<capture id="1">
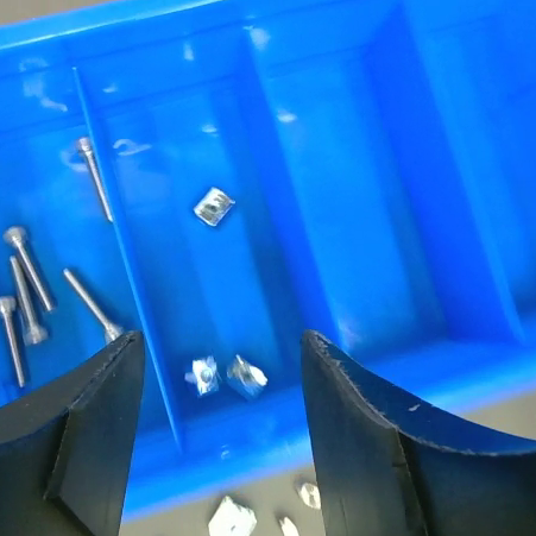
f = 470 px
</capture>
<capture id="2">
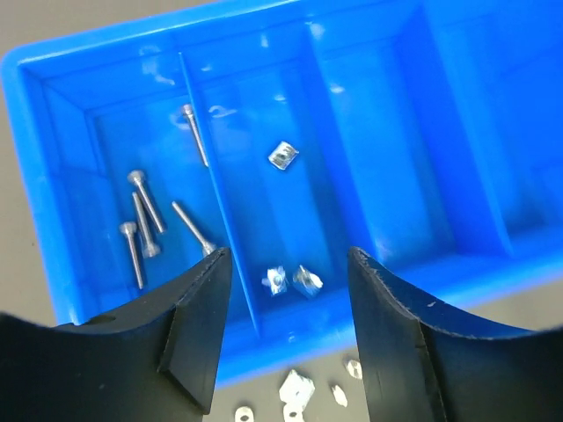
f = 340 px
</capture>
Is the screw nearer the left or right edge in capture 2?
Left.
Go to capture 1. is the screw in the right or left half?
Left.
